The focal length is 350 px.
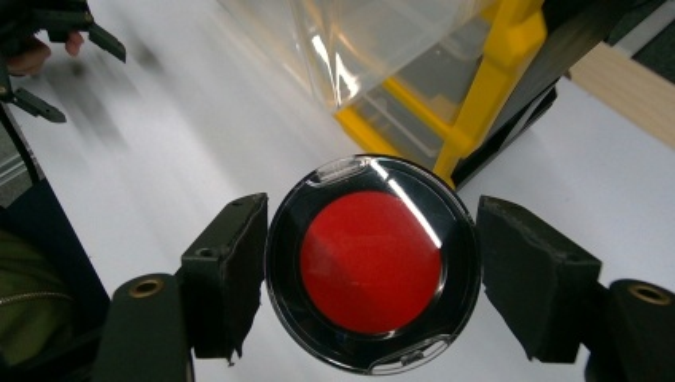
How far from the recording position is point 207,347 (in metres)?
0.067

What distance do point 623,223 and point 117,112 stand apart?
537 millimetres

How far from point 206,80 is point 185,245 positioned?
20.0 centimetres

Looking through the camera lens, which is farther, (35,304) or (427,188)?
(35,304)

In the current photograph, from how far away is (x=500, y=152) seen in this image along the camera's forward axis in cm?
32.1

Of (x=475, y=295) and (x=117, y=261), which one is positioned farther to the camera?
(x=117, y=261)

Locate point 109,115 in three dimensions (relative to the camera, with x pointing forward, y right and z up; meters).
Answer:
(0.404, -0.268, 0.089)

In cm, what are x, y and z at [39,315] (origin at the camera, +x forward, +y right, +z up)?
(33.5, -29.0, -12.2)

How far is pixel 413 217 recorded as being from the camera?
8.5 cm

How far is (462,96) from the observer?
0.625 feet

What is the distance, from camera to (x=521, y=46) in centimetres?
14.0

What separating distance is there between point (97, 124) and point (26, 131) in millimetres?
89

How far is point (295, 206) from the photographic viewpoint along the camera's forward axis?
0.086m

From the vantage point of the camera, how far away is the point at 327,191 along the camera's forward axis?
0.283ft

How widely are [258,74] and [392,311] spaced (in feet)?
1.249

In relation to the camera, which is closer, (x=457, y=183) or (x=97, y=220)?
(x=457, y=183)

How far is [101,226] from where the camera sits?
0.350m
